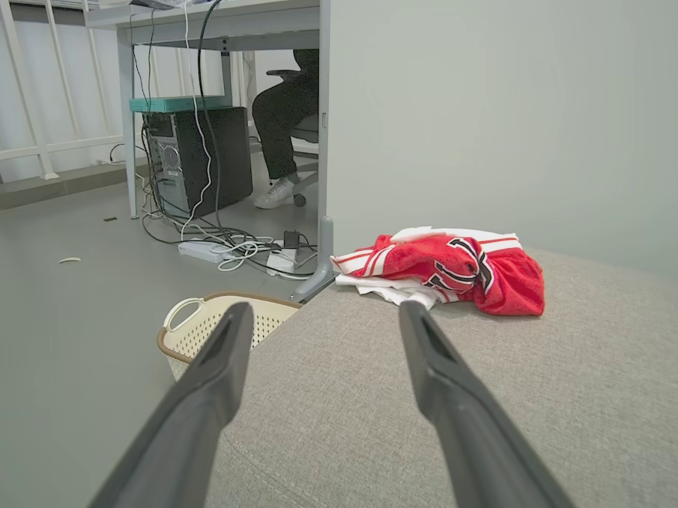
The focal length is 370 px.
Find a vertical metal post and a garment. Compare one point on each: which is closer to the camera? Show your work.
Vertical metal post: pixel (50, 174), depth ≈ 210.3 cm
Garment: pixel (470, 264), depth ≈ 33.8 cm
Compare the depths: 33.8 < 210.3
Closer to the camera: garment
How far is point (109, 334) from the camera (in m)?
0.997
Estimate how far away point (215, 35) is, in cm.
103.2
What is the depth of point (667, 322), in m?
0.340
